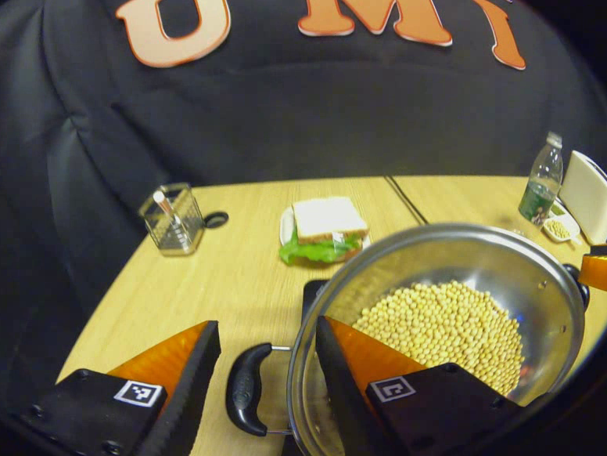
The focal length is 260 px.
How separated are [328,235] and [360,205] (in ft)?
0.63

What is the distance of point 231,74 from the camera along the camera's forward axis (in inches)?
15.77

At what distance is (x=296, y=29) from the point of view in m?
0.33

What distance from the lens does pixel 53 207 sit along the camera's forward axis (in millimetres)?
358

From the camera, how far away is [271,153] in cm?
53.3

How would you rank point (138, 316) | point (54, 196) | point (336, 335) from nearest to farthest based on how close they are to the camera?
1. point (336, 335)
2. point (138, 316)
3. point (54, 196)

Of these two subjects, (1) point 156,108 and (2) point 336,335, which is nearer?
(2) point 336,335

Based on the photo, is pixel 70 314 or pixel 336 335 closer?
pixel 336 335

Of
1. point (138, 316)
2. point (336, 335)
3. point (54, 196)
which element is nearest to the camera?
point (336, 335)

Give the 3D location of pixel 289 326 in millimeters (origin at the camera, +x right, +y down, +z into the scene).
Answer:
(-12, 141, 295)

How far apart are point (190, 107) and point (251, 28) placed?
0.799 ft

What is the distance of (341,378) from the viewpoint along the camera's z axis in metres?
0.08

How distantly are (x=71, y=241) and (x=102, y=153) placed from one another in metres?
0.28

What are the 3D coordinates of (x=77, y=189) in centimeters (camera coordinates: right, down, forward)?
(-56.2, -10.5, 43.0)

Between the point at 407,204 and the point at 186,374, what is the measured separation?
0.51 meters

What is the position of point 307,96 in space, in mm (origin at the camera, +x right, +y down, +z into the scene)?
(20, -295, 439)

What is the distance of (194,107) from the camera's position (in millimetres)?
451

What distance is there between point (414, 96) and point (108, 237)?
0.86 meters

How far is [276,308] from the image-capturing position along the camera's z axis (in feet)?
1.05

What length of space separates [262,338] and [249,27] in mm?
595

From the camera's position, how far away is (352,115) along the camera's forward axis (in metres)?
0.46

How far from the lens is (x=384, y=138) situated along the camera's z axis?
497mm
